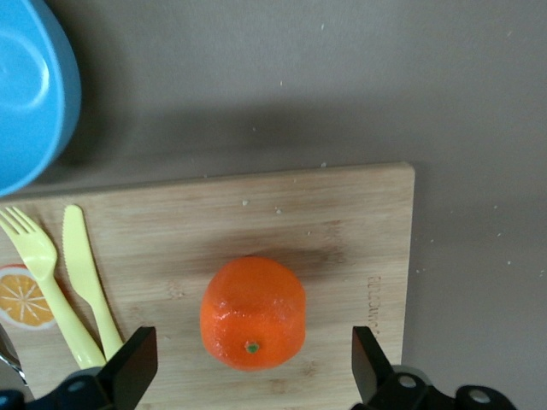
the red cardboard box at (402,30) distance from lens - No red cardboard box in this image
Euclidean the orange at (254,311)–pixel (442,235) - 6.2 inches
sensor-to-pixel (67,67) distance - 6.5 inches
